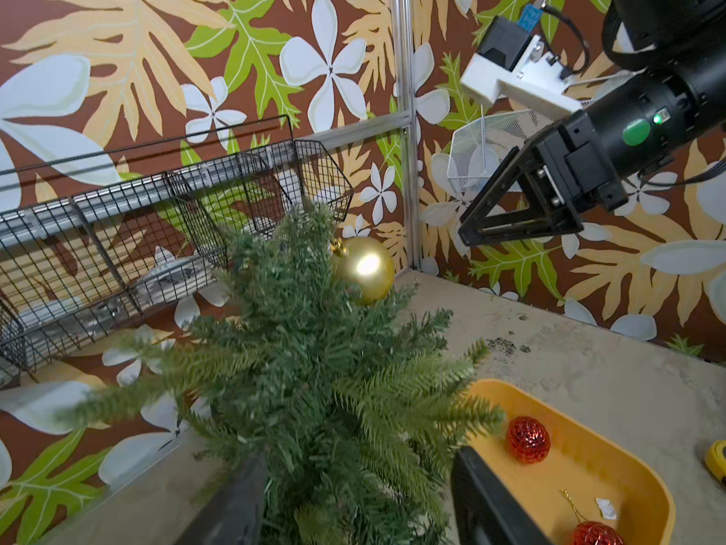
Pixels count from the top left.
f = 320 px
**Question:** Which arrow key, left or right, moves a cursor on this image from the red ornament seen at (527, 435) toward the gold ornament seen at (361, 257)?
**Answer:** left

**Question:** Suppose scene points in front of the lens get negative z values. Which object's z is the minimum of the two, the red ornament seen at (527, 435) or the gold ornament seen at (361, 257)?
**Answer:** the red ornament

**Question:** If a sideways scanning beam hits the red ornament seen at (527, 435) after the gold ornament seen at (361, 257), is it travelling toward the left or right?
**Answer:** right

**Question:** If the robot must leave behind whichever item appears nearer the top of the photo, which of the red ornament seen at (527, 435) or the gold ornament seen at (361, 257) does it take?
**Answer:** the red ornament

